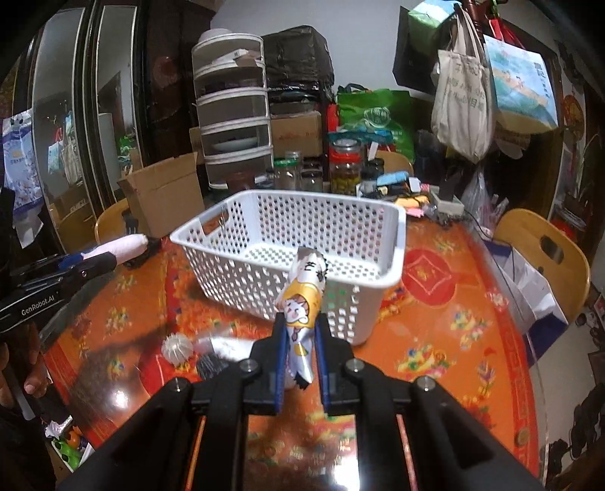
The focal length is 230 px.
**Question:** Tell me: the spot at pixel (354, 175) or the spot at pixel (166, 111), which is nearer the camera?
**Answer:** the spot at pixel (354, 175)

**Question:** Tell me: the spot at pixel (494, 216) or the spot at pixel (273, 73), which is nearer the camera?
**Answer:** the spot at pixel (494, 216)

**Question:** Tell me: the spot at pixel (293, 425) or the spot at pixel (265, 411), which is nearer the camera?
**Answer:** the spot at pixel (265, 411)

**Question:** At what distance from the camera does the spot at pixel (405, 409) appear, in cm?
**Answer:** about 6.1 cm

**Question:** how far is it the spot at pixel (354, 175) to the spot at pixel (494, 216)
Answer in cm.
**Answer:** about 57.6 cm

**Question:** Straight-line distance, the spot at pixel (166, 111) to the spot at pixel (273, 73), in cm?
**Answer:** about 61.4 cm

